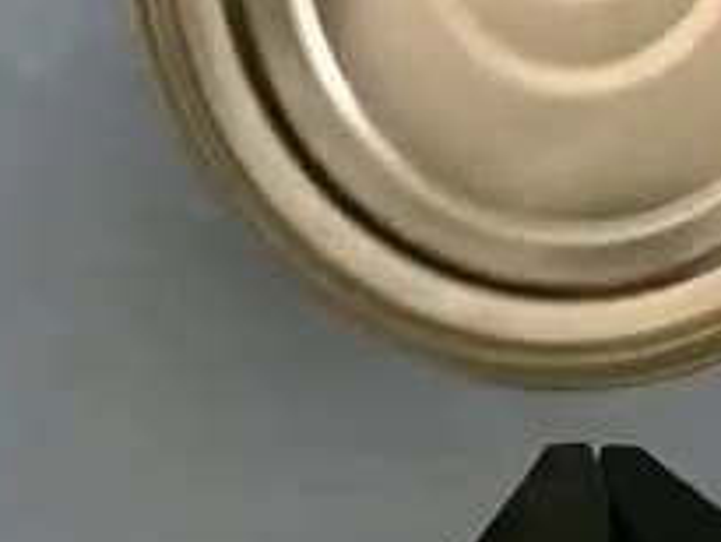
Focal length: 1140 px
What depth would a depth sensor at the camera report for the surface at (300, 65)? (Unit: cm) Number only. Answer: 11.3
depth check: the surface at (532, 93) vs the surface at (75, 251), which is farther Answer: surface at (75, 251)
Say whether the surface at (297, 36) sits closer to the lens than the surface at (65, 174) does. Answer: yes
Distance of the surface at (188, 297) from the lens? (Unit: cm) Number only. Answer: 15.8
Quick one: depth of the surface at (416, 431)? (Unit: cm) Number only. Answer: 16.6
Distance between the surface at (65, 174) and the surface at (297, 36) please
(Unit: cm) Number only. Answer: 5.2
